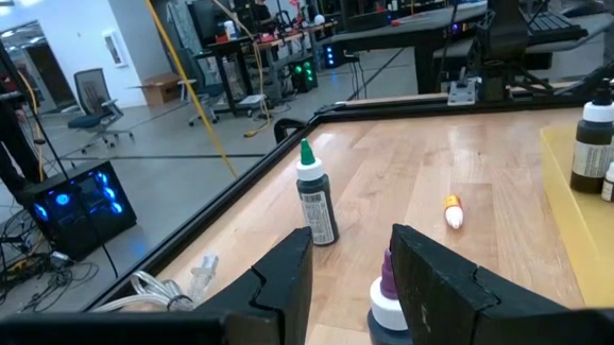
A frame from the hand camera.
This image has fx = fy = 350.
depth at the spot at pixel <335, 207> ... 45.7 cm
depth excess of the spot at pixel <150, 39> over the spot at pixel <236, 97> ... 97.7 cm
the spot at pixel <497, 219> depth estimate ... 36.5 cm
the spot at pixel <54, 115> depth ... 532.4 cm
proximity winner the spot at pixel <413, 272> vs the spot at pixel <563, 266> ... the spot at pixel <413, 272>
